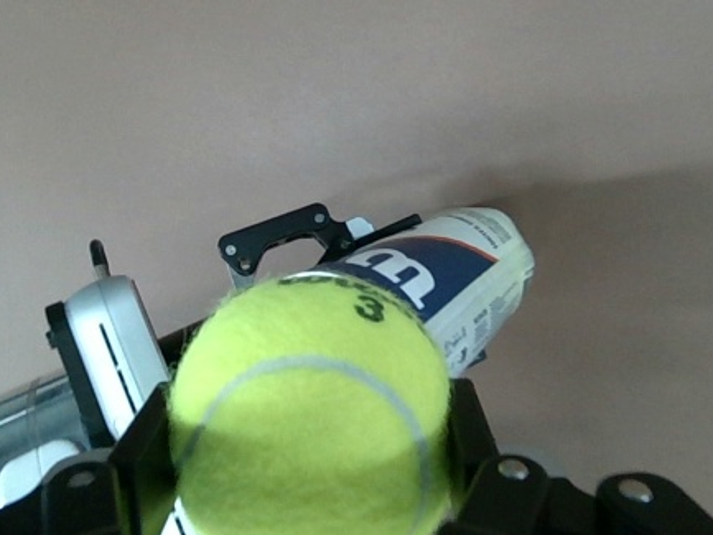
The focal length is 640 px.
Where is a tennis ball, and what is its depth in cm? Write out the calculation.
Location: (310, 386)
Edge pixels: (170, 419), (445, 419)
Span in pixels = 445 - 170 = 275 px
Actual span ~ 5.6 cm
Distance from the camera = focal length * actual span / span in pixels = 640 * 5.6 / 275 = 13.0 cm
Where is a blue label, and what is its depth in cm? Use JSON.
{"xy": [427, 270], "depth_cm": 24.0}
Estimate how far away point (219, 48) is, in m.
0.495
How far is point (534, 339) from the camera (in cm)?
40.5
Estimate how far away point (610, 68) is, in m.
0.356
